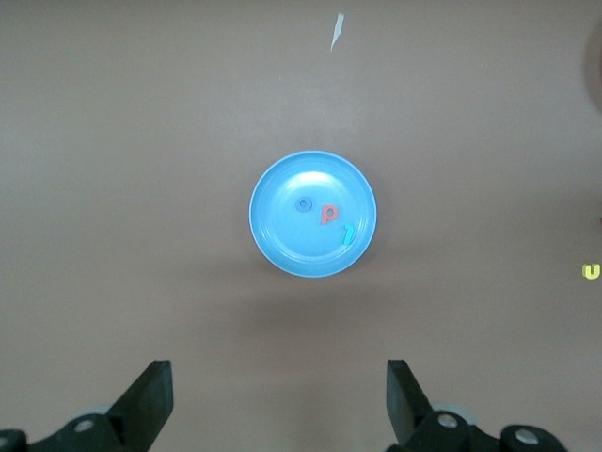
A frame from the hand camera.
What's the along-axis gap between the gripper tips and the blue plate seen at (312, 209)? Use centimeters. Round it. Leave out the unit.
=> 42
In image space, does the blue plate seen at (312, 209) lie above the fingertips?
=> yes
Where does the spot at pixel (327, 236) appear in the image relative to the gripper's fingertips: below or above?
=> above
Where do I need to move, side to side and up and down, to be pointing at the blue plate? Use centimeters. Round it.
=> right: 2; up: 6
